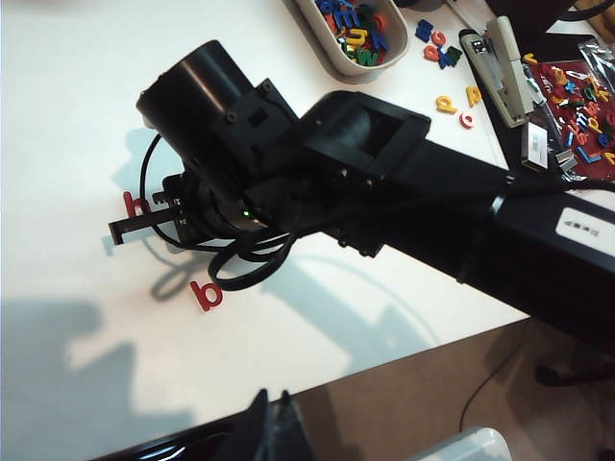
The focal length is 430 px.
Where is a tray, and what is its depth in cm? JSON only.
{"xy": [339, 49], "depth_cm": 52.1}
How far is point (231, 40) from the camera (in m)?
0.520
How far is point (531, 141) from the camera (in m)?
0.661
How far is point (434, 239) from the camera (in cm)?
20.0
